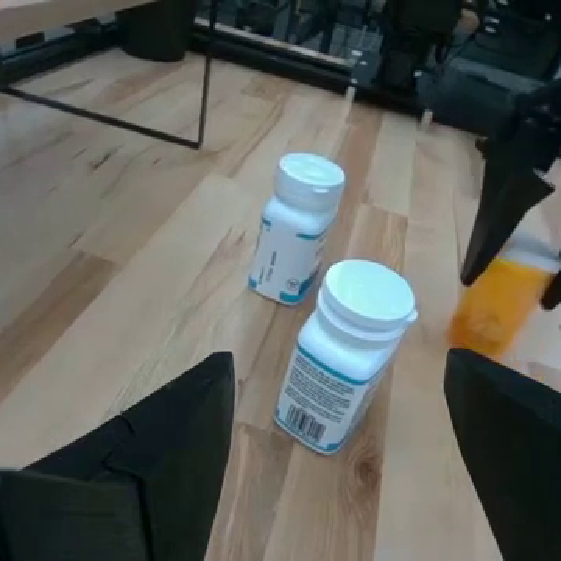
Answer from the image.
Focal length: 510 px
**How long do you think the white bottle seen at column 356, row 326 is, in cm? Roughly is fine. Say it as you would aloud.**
Nine centimetres

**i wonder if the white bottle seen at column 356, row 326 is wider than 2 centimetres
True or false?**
True

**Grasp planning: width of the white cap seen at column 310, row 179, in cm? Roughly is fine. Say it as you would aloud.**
Four centimetres

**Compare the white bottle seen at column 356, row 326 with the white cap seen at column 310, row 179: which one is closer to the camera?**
The white bottle

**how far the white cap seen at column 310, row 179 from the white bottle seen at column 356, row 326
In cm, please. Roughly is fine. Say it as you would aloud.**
Eleven centimetres

